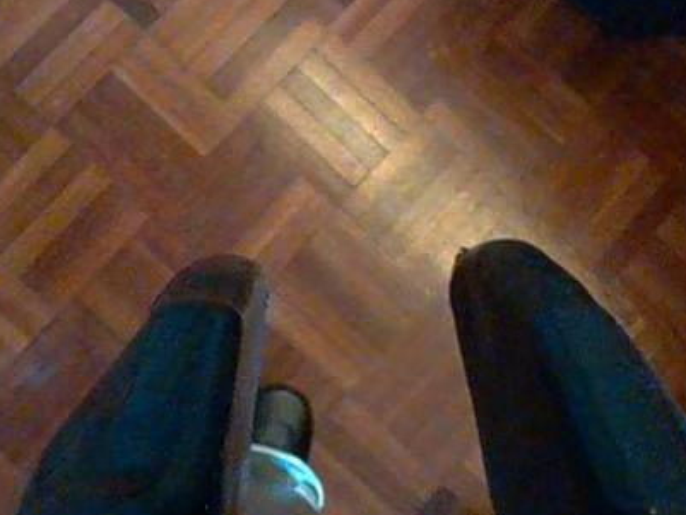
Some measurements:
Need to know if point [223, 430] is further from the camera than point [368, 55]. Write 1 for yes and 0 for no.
0
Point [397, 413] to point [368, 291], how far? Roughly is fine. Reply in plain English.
approx 5 inches
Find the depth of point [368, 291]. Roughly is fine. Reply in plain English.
The camera is 26 inches from point [368, 291].
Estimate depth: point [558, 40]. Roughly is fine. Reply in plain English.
27 inches.
